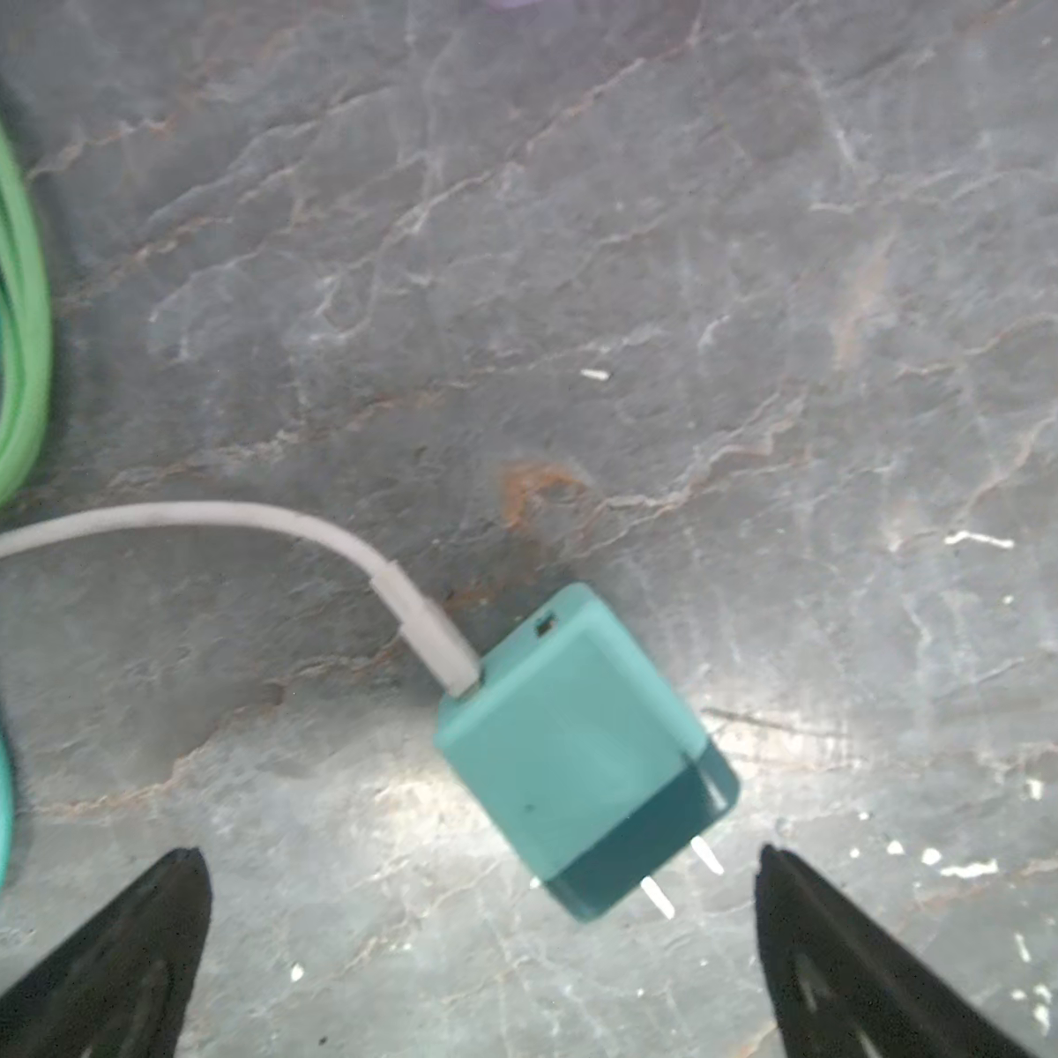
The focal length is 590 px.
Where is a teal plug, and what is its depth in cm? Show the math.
Position in the image: (578, 747)
Edge pixels: (493, 822), (667, 684)
Size in the image = √((667 - 493)² + (822 - 684)²) = 222 px
Actual size ≈ 3.9 cm
Distance = focal length · actual size / size in the image = 590 · 3.9 / 222 = 10.4 cm
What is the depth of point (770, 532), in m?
0.128
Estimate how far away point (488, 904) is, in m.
0.137
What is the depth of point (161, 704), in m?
0.129
